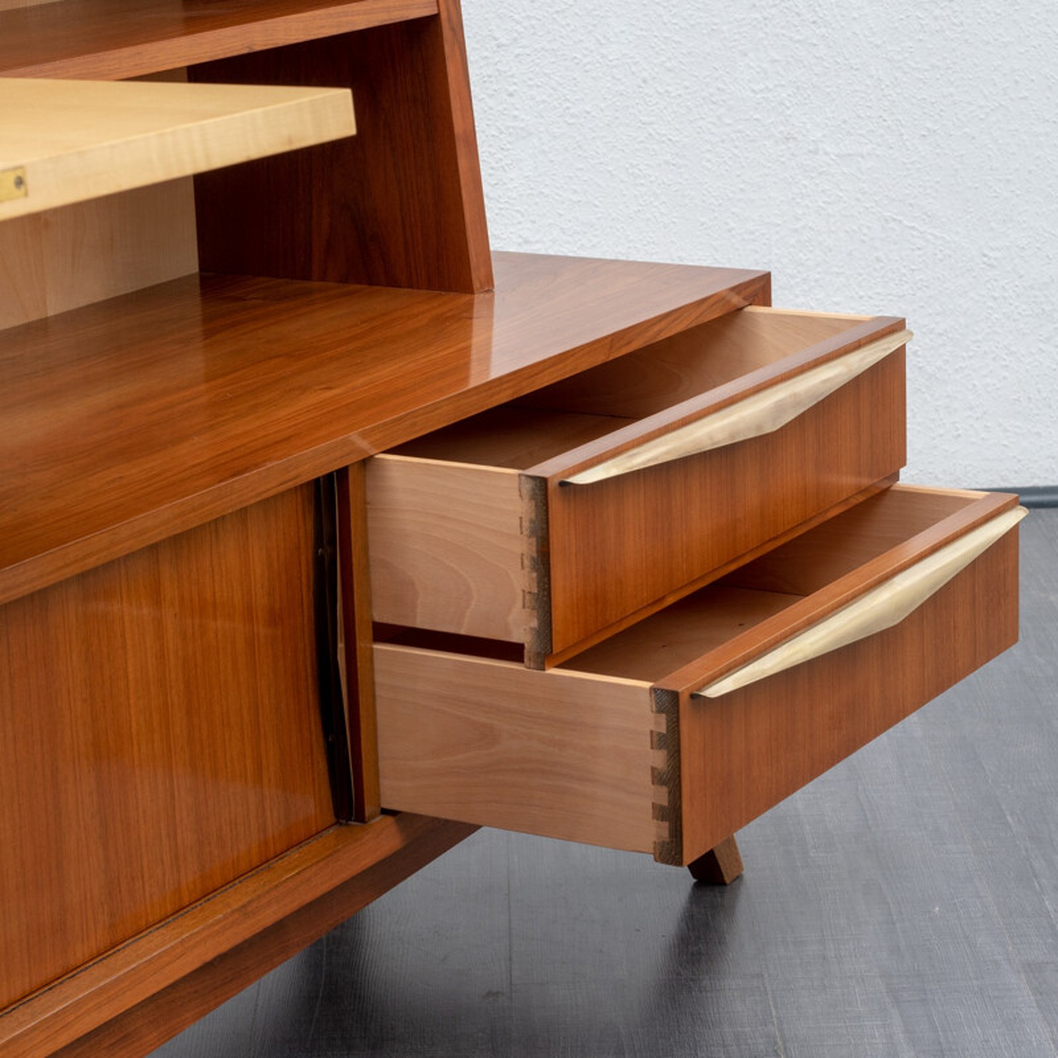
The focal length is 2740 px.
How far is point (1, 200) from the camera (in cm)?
172.3
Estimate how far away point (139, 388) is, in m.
2.48
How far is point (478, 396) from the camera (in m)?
2.45
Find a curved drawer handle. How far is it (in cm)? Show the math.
Location: (747, 413)
Endpoints: (562, 484), (911, 336)
Apparent size = √((911 - 562)² + (484 - 336)²) = 379 px
Real size ≈ 34.8 cm
Depth = focal length · real size / apparent size = 2740 · 34.8 / 379 = 251.6 cm
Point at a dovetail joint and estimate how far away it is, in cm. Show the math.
Location: (667, 778)
Endpoints: (664, 691), (668, 862)
Apparent size = √((668 - 664)² + (862 - 691)²) = 171 px
Real size ≈ 14.3 cm
Depth = focal length · real size / apparent size = 2740 · 14.3 / 171 = 229.1 cm
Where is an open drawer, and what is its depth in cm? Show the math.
Location: (708, 687)
Endpoints: (385, 798), (1015, 575)
Apparent size = √((1015 - 385)² + (798 - 575)²) = 668 px
Real size ≈ 58.5 cm
Depth = focal length · real size / apparent size = 2740 · 58.5 / 668 = 240.0 cm
